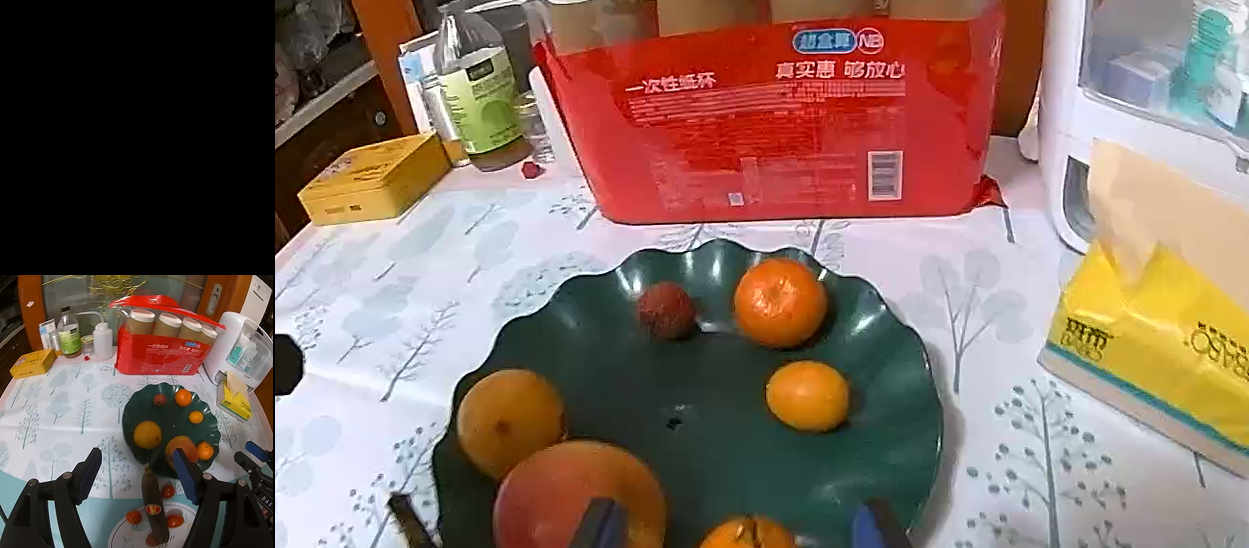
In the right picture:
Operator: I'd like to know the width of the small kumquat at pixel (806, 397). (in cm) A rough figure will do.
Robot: ~4 centimeters
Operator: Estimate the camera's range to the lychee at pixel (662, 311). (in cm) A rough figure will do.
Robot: ~31 centimeters
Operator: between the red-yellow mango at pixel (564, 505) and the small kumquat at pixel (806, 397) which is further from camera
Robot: the small kumquat
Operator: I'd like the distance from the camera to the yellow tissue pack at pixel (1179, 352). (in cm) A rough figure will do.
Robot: ~21 centimeters
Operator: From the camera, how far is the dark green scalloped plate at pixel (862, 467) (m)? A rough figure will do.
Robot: ~0.25 meters
